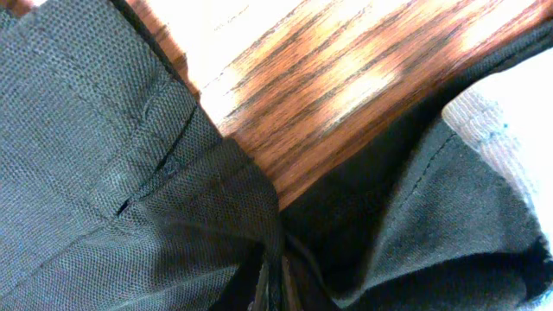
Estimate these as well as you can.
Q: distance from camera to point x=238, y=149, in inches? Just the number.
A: 3.3
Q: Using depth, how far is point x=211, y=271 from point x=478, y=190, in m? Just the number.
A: 0.086
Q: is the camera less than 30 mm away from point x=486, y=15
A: no
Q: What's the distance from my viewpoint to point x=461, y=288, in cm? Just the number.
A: 8.8
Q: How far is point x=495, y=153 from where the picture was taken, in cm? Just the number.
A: 7.7
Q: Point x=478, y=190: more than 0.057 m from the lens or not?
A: yes
